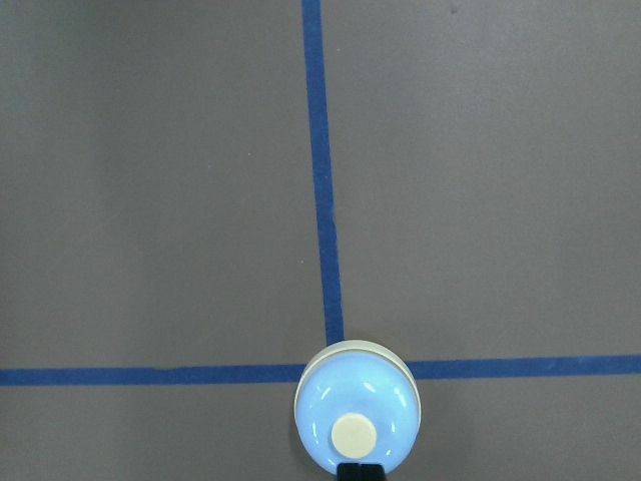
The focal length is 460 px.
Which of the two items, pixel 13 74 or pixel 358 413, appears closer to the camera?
pixel 358 413

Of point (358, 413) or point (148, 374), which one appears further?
point (148, 374)

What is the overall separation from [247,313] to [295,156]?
0.089 m

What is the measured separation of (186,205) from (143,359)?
90 millimetres

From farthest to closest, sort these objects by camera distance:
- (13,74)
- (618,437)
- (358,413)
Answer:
(13,74), (618,437), (358,413)

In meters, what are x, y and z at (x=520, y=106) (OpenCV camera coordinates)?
(0.102, -0.068, 0.237)

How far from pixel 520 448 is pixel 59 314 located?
10.37 inches

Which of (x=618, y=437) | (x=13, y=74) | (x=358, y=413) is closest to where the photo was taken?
(x=358, y=413)

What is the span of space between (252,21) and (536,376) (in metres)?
0.240

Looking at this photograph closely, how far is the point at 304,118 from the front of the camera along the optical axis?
9.77 inches

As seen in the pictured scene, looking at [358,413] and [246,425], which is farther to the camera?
[246,425]

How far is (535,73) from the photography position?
23.6 centimetres

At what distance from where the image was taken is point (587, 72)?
0.233m

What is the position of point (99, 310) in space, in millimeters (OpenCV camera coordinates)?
(-125, 40, 262)

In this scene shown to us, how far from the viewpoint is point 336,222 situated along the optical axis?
0.248m

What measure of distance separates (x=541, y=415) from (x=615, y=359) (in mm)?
47

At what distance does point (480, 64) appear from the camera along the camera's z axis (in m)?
0.238

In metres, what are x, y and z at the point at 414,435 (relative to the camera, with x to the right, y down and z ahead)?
(0.043, 0.091, 0.214)

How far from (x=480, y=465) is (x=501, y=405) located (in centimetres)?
3.4

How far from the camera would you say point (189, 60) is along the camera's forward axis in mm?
254

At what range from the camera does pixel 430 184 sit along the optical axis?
242 mm

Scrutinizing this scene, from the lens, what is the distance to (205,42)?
0.253 meters

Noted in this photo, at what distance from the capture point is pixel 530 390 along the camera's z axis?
0.240m
